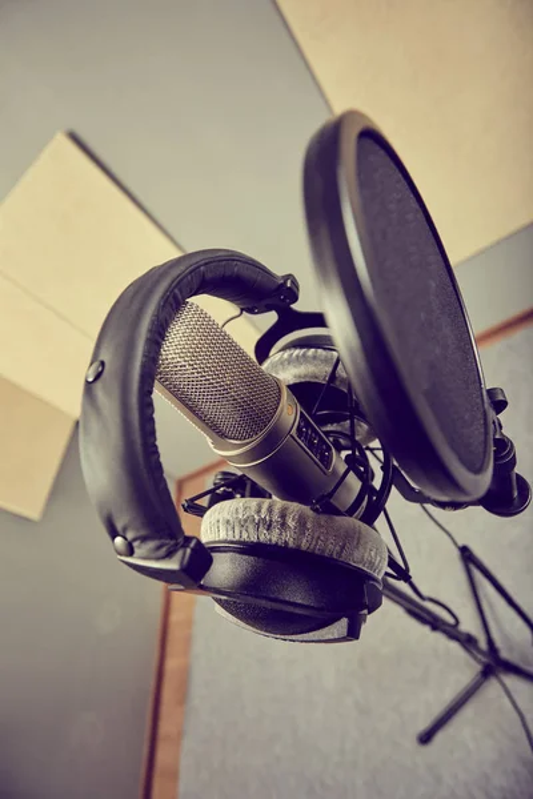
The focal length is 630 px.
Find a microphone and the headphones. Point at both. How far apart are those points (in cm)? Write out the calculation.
Microphone: at (252, 417), depth ≈ 32.4 cm
Headphones: at (237, 533), depth ≈ 33.6 cm
Difference across the image ≈ 6.3 cm
Depth difference = 33.6 - 32.4 = 1.2 cm
Distance = sqrt(difference across the image^2 + depth difference^2) = sqrt(6.3^2 + 1.2^2) = 6.4 cm
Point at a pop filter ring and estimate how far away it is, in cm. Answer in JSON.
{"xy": [371, 325], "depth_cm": 21.4}
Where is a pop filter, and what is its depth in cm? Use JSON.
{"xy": [397, 312], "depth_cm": 23.7}
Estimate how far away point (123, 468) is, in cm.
26.3
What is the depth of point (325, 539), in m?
0.331
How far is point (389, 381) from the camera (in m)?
0.214
